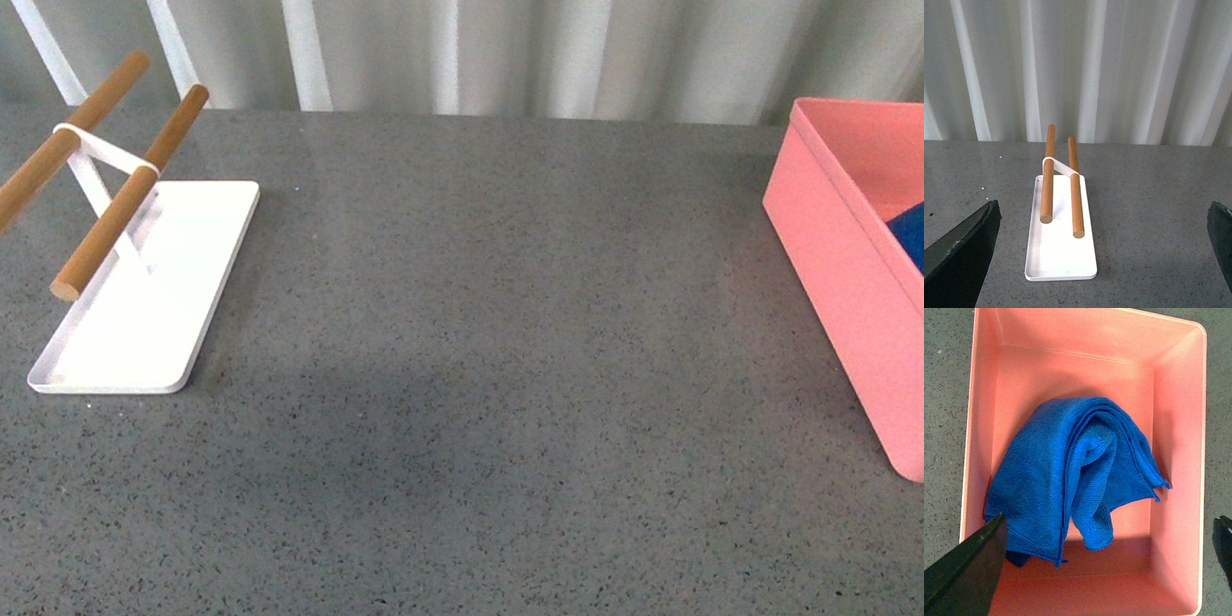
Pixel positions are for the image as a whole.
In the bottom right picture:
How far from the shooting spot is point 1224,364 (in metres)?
0.421

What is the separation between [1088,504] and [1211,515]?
9.15 inches

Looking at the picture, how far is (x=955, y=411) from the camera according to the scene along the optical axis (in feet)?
1.071

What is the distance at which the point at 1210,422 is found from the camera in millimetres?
406

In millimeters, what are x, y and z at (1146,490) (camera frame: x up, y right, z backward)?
(-38, 90, -333)

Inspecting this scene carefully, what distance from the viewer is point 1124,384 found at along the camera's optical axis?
14.75 inches

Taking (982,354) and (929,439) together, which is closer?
(982,354)

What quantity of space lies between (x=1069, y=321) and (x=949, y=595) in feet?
0.954

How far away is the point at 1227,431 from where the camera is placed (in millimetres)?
413

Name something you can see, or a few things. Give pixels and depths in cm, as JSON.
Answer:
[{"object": "salmon-pink bin", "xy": [1180, 468], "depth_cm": 31.0}, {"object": "blue towel", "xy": [1071, 475], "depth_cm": 26.9}]

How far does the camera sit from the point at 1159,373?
1.186ft

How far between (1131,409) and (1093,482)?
0.485 feet

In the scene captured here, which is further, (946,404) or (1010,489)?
(946,404)

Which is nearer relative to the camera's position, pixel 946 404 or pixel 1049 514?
pixel 1049 514

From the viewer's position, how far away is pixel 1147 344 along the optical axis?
32.3 cm

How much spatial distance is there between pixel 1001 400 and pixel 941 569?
29.5cm

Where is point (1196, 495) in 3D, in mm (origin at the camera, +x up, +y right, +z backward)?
(-37, 134, -283)

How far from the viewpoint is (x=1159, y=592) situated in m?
0.314
